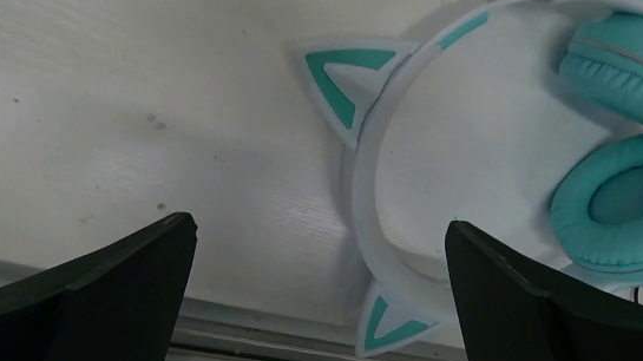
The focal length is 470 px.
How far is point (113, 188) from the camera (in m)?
0.20
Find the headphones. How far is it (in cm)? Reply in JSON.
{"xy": [634, 205], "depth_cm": 23.9}
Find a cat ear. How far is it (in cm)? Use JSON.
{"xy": [345, 72], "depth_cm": 18.9}
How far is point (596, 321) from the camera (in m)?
0.07
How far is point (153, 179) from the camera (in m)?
0.21
